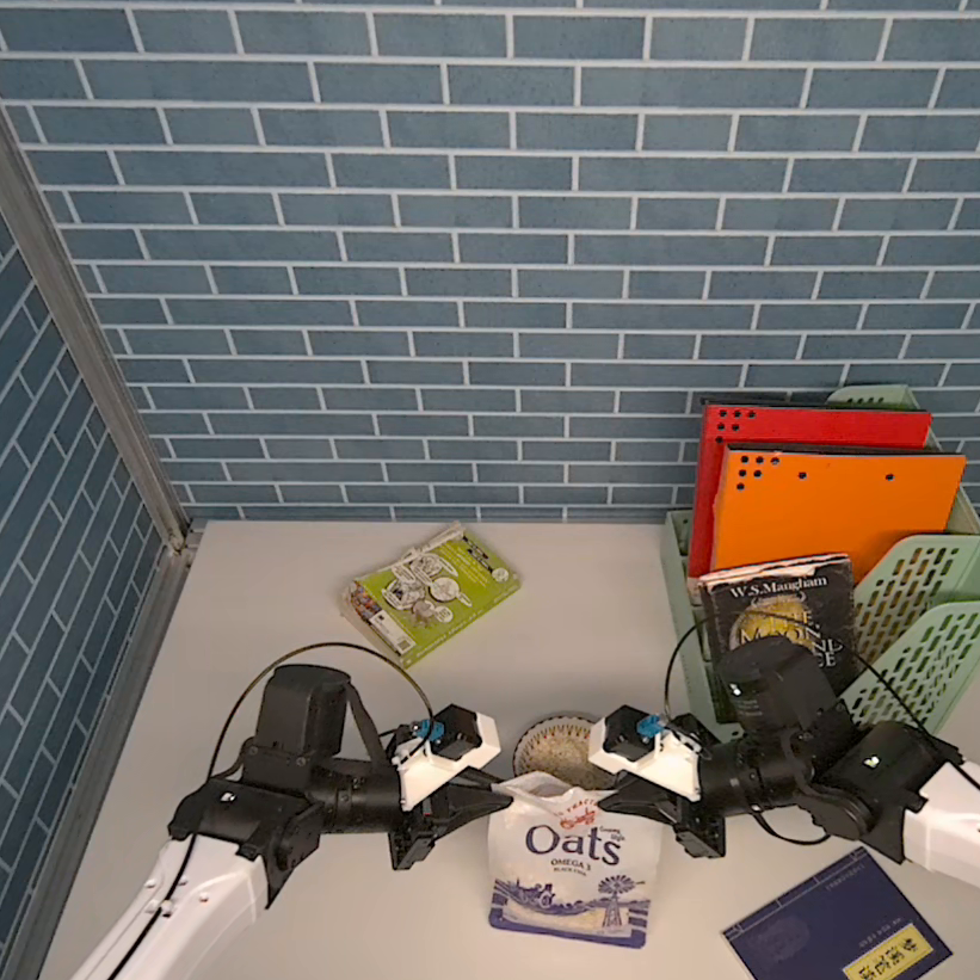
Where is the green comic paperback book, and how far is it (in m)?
(408, 603), 1.106 m
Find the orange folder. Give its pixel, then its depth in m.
(770, 505), 0.904 m
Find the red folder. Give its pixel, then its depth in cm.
(725, 427), 93.6 cm
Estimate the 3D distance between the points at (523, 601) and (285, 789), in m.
0.56
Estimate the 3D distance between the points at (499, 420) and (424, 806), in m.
0.59
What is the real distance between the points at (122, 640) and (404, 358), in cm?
52.1
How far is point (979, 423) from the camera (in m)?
1.14
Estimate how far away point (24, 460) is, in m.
0.93
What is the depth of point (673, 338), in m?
1.04
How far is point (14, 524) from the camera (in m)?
0.90
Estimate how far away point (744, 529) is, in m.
0.92
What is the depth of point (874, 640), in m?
0.96
